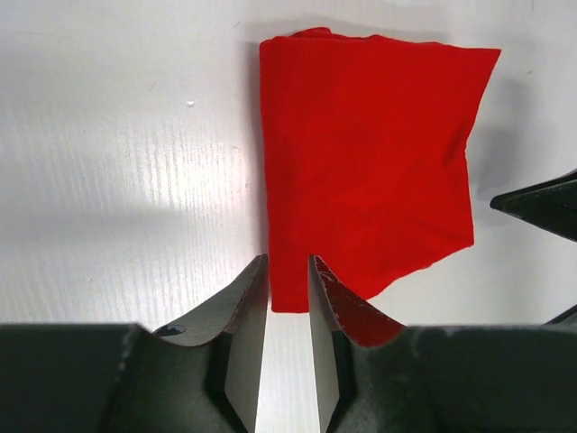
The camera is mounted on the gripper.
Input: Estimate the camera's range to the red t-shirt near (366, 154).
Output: roughly 227 millimeters
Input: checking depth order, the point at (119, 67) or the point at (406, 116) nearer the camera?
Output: the point at (119, 67)
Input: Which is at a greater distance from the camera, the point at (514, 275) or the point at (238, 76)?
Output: the point at (514, 275)
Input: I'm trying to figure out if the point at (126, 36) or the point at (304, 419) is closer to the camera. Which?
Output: the point at (126, 36)
